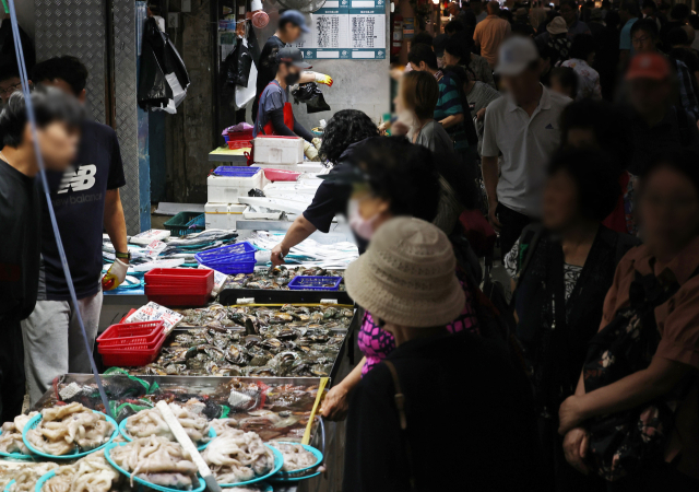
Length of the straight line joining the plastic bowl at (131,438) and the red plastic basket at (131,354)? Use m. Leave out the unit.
1.20
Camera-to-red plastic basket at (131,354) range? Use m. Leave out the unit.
4.99
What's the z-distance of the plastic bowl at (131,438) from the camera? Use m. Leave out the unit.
3.83
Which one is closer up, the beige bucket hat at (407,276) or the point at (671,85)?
point at (671,85)
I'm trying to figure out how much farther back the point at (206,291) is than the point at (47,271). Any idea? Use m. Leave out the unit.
0.86
